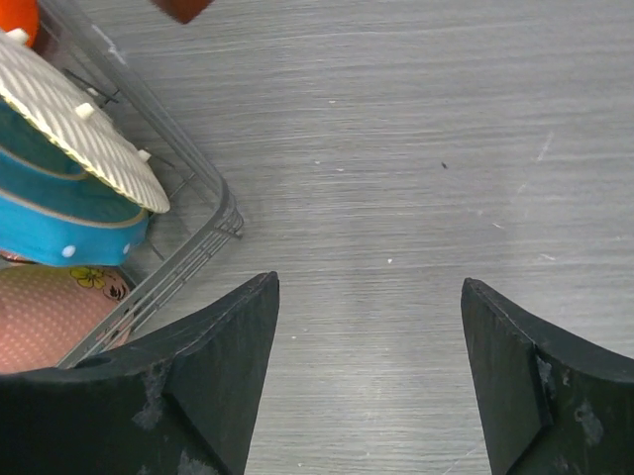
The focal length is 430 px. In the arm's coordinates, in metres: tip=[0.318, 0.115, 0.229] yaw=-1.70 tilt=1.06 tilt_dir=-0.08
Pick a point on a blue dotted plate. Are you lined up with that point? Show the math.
Blue dotted plate: pixel (36, 208)
Where the gripper would land, going straight down: (393, 304)
Error right in the image: about -0.193 m
Error up in the image: about 0.047 m
Image right, in the arm's axes = (cos(yaw), sin(yaw)) = (cos(-1.70), sin(-1.70)) = (-0.129, -0.992)
Image up, in the arm's axes = (-sin(yaw), cos(yaw)) = (0.992, -0.129)
Move = error right * image right + error up * image up = -0.193 * (-0.129, -0.992) + 0.047 * (0.992, -0.129) = (0.072, 0.185) m
Target = tip + move = (0.318, 0.115) + (0.072, 0.185) = (0.390, 0.300) m
Distance to move = sqrt(0.072^2 + 0.185^2) = 0.199 m
Lined up (within 0.02 m)? 0.199 >= 0.02, so no
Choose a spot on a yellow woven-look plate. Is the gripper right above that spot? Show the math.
Yellow woven-look plate: pixel (59, 109)
Where the gripper would land, going straight down: (393, 304)
Error right in the image: about -0.180 m
Error up in the image: about 0.102 m
Image right, in the arm's axes = (cos(yaw), sin(yaw)) = (cos(-1.70), sin(-1.70)) = (-0.129, -0.992)
Image up, in the arm's axes = (-sin(yaw), cos(yaw)) = (0.992, -0.129)
Move = error right * image right + error up * image up = -0.180 * (-0.129, -0.992) + 0.102 * (0.992, -0.129) = (0.124, 0.165) m
Target = tip + move = (0.318, 0.115) + (0.124, 0.165) = (0.442, 0.280) m
Distance to move = sqrt(0.124^2 + 0.165^2) = 0.206 m
Lined up (within 0.02 m)? 0.206 >= 0.02, so no
